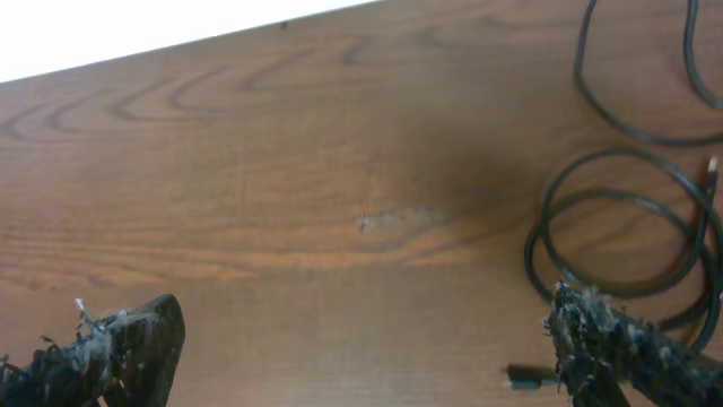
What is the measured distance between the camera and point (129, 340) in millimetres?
74

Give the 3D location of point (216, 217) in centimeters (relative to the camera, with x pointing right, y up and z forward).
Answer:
(-15.5, -1.7, 39.9)

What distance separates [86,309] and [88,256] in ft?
0.206

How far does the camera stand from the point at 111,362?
6.9 cm

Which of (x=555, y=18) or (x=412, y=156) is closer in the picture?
(x=412, y=156)

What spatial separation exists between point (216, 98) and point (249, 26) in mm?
123

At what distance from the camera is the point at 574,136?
1.133 ft

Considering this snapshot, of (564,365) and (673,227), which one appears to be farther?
(673,227)

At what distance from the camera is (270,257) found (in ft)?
1.197

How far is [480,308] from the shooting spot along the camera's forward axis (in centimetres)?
30.3

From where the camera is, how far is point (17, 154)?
521mm

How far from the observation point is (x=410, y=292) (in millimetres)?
321

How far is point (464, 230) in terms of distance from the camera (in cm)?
33.2

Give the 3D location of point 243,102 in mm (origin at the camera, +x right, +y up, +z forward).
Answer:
(-145, 126, 462)

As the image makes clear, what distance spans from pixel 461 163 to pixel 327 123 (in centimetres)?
15.7

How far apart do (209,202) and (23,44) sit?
423mm

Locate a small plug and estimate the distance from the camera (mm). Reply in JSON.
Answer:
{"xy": [522, 373], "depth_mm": 277}

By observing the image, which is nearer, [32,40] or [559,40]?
[559,40]
